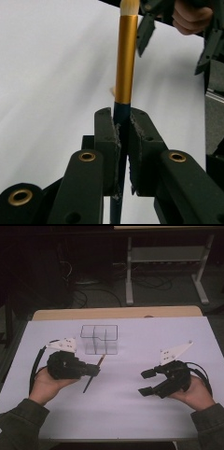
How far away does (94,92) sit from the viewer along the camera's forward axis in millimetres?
313

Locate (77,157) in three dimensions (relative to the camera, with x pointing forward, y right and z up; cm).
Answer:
(6.9, -1.2, -1.6)

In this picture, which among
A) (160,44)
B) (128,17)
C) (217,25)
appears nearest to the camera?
(128,17)

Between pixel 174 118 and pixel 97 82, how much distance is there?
0.135 metres

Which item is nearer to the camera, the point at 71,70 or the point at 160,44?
the point at 71,70

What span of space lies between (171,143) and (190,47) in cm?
26.9

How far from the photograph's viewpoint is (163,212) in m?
0.069

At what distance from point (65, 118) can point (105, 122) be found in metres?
0.191

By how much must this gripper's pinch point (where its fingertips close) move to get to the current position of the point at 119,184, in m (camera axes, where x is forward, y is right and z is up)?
(-0.019, 0.000, -0.026)

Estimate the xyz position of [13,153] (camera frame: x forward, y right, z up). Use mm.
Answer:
(226, -113, -48)

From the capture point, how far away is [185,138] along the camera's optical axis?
0.996ft

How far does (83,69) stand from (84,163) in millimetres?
288

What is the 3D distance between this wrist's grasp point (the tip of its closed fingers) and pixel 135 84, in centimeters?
24.2

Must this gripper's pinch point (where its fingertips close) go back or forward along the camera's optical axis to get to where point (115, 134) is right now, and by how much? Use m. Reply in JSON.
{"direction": "back", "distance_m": 0.032}

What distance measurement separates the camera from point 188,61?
43.1cm

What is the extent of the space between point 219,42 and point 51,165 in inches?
8.69

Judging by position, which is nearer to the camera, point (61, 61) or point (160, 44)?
point (61, 61)

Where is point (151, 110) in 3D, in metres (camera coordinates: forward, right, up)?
(0.320, 0.061, 0.002)

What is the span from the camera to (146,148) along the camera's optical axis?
0.076 meters

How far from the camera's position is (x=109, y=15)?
18.30 inches

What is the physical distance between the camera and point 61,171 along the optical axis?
22.9cm

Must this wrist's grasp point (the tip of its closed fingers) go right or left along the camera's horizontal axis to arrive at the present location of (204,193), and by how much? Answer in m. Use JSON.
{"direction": "right", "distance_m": 0.021}

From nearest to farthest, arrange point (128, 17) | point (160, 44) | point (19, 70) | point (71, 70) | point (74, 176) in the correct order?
1. point (74, 176)
2. point (128, 17)
3. point (19, 70)
4. point (71, 70)
5. point (160, 44)

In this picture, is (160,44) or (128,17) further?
(160,44)

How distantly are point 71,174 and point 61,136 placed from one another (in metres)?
0.201

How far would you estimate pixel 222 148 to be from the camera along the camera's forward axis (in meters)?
0.535

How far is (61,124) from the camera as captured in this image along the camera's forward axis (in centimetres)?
26.4
